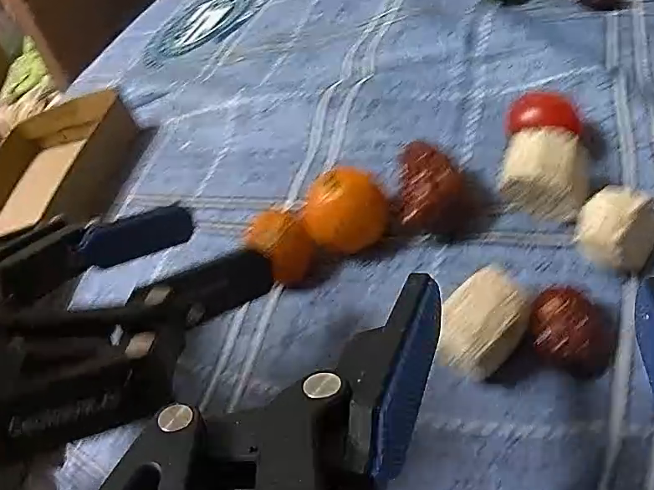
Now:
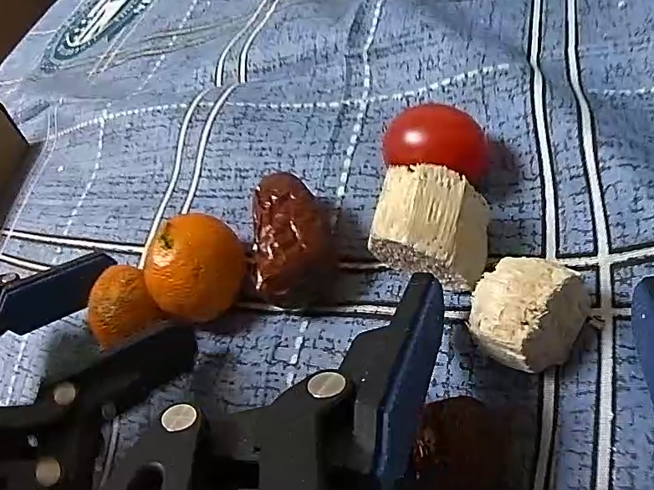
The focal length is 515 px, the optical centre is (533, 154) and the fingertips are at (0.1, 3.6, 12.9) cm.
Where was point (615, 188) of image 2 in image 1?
out of view
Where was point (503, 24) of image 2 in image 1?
[589, 38]
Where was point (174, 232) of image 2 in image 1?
[339, 178]
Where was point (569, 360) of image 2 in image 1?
[645, 267]
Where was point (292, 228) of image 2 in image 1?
[435, 180]
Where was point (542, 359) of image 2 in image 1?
[628, 259]
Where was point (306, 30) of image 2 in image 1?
[426, 38]
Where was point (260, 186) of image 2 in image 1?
[404, 152]
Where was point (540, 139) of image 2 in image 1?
[621, 120]
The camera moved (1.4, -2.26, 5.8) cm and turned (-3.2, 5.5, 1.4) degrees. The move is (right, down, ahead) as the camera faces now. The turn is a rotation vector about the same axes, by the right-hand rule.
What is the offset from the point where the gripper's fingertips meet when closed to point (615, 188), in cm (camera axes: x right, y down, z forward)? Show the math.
Match in image 1: out of view, so can't triangulate
Estimated depth ≈ 14.4 cm
Right of the camera = (x − centre x) × depth / focal length = (615 − 533) × 14.4 / 515 = 2.3 cm
Down from the camera = (y − centre y) × depth / focal length = (188 − 154) × 14.4 / 515 = 1.0 cm
Offset = (right, down, depth) − fingertips = (2.3, 1.0, 14.4) − (0.1, 3.6, 12.9) = (2.2, -2.6, 1.5) cm
Between the fingers? no
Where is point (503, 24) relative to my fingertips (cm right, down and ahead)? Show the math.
Match in image 1: (589, 38)
Lens distortion: small
Corrected for the turn = (589, 38) rotated by (3.2, -5.5, -1.4) degrees = (537, 7)
Shift in x = 537 − 503 = 34 px
Pixels from centre = 537 − 533 = 4 px
Depth = (focal length × move right − pixels from centre × move ahead) / shift = (515 × 1.4 − 4 × 5.8) / 34 = (721 − 23.2) / 34 = 697.8 / 34 = 20.5 cm
Right of the camera = (x − centre x) × depth / focal length = (503 − 533) × 20.5 / 515 = -1.2 cm
Down from the camera = (y − centre y) × depth / focal length = (24 − 154) × 20.5 / 515 = -5.2 cm
Offset = (right, down, depth) − fingertips = (-1.2, -5.2, 20.5) − (0.1, 3.6, 12.9) = (-1.3, -8.8, 7.6) cm
Between the fingers? no
